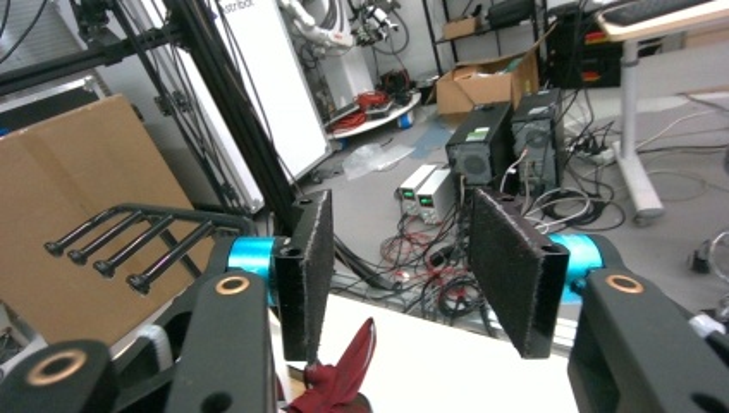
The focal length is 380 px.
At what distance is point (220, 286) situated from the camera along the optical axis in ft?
0.218

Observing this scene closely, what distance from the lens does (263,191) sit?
1.332 meters

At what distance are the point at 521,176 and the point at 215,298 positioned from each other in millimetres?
1609

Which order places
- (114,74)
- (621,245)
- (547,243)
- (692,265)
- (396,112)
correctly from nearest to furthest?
1. (547,243)
2. (692,265)
3. (621,245)
4. (114,74)
5. (396,112)

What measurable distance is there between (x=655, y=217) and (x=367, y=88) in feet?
7.235

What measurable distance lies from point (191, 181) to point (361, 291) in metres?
1.408

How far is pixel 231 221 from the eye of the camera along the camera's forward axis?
20.4 centimetres

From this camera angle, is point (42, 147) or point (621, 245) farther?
point (42, 147)

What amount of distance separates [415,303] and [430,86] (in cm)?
219.6

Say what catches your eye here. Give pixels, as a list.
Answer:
- prongs (129, 246)

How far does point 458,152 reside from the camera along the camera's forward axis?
1.402 meters

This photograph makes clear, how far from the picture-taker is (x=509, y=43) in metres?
2.763

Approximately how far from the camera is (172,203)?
1771mm

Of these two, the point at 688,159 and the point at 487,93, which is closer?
the point at 688,159

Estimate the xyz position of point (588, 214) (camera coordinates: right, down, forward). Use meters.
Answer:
(0.824, 0.031, 1.363)

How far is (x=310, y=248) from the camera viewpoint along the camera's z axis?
0.259ft

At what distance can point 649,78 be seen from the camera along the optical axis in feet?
4.357

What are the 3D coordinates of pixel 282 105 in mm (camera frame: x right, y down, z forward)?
(-467, -575, 2147)
